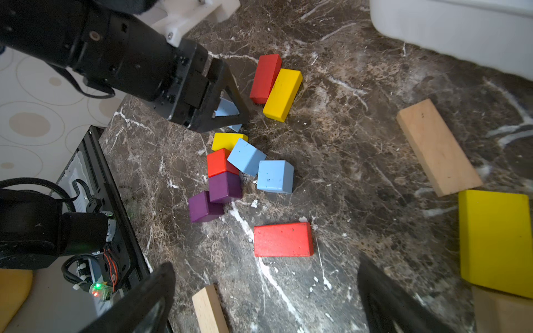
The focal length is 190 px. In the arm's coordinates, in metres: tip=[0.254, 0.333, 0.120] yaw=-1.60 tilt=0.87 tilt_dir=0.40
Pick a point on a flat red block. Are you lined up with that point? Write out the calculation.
Flat red block: pixel (282, 239)
Going straight down, the gripper lands at: (310, 252)
Offset right in the image ≈ -0.027 m
Offset up in the image ≈ 0.009 m
Image right, in the arm's axes = (cos(yaw), sin(yaw)) = (cos(-1.60), sin(-1.60)) = (-0.029, -1.000)
Image up, in the arm's axes = (-sin(yaw), cos(yaw)) = (1.000, -0.029)
Move = offset right × image right + offset up × image up = -0.027 × (-0.029, -1.000) + 0.009 × (1.000, -0.029) = (0.010, 0.027) m
Target = tip + move = (0.254, 0.333) + (0.010, 0.027) = (0.264, 0.360) m
Length of the move = √(0.010² + 0.027²) = 0.029 m
Lined up (within 0.02 m)? 0.029 ≥ 0.02, so no
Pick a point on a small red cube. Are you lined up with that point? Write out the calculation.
Small red cube: pixel (219, 163)
Going straight down, the gripper lands at: (310, 252)
Offset right in the image ≈ -0.103 m
Offset up in the image ≈ 0.091 m
Image right, in the arm's axes = (cos(yaw), sin(yaw)) = (cos(-1.60), sin(-1.60)) = (-0.029, -1.000)
Image up, in the arm's axes = (-sin(yaw), cos(yaw)) = (1.000, -0.029)
Move = offset right × image right + offset up × image up = -0.103 × (-0.029, -1.000) + 0.091 × (1.000, -0.029) = (0.094, 0.100) m
Target = tip + move = (0.254, 0.333) + (0.094, 0.100) = (0.348, 0.433) m
Length of the move = √(0.094² + 0.100²) = 0.137 m
Lined up (within 0.02 m)? 0.137 ≥ 0.02, so no
